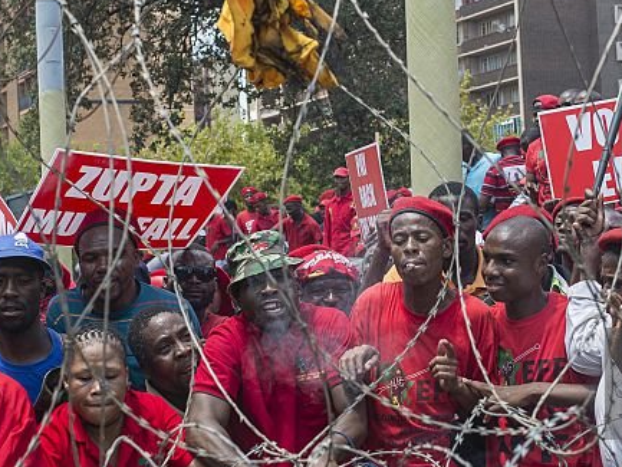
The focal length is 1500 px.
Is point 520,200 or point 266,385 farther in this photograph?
point 520,200

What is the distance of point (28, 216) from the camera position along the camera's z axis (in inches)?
189

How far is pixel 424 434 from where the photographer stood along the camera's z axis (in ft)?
15.1

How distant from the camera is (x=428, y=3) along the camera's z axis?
5531 millimetres

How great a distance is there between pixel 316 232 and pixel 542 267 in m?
6.15

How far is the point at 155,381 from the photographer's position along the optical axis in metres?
4.90

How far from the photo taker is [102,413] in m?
3.81

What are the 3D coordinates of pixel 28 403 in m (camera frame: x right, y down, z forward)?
(-0.80, 0.48, 4.39)

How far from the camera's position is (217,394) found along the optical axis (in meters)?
4.42

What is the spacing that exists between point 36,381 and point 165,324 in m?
0.44

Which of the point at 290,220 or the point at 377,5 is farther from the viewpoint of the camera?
the point at 377,5

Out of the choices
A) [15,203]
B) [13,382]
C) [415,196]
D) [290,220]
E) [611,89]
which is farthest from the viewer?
[290,220]

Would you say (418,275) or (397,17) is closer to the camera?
(418,275)

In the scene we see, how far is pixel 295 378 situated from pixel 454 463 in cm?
57

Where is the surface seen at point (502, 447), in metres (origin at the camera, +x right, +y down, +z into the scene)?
(0.58, 0.66, 4.57)

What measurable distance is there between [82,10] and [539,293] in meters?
11.0

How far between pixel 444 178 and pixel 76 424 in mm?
1844

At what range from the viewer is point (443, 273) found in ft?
16.2

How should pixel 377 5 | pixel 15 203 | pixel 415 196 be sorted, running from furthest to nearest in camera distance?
1. pixel 377 5
2. pixel 15 203
3. pixel 415 196

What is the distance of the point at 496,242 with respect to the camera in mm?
4758

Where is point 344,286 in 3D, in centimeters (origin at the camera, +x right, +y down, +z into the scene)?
(12, 20, 563)

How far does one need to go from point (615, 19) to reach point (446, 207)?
176cm

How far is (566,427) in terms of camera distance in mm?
3988
